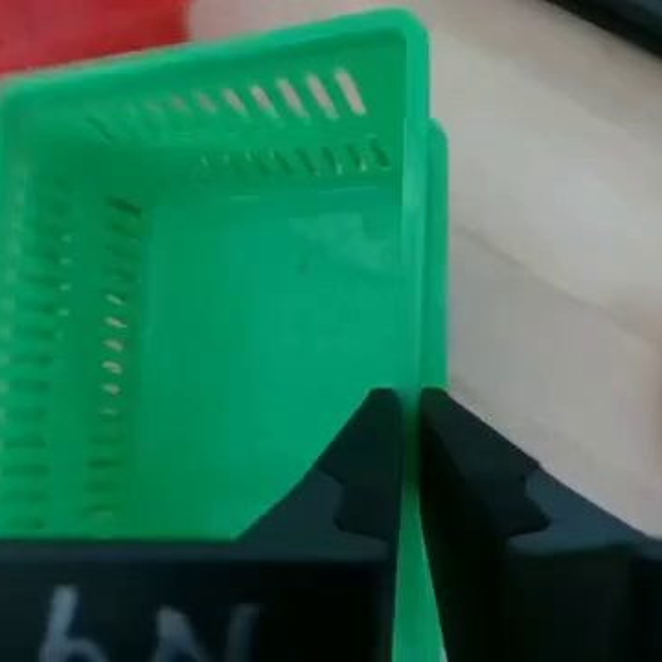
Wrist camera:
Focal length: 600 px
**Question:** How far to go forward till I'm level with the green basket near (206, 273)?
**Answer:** 7.5 centimetres

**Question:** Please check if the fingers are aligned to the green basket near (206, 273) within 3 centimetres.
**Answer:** no

